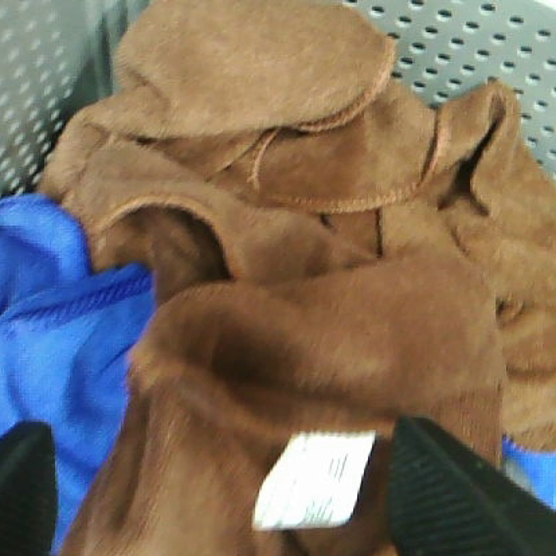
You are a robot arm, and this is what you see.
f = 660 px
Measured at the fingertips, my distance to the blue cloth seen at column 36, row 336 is ten centimetres.
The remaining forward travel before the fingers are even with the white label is five centimetres.
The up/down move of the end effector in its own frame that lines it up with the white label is four centimetres down.
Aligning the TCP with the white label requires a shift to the right.
